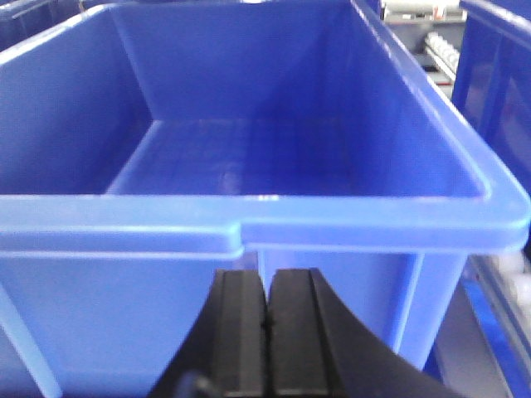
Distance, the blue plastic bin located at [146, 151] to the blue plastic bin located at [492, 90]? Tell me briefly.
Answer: 18 in
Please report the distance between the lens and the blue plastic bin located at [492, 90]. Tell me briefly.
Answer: 19 in, roughly.
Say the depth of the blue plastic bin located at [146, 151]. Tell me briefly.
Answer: About 22 in.
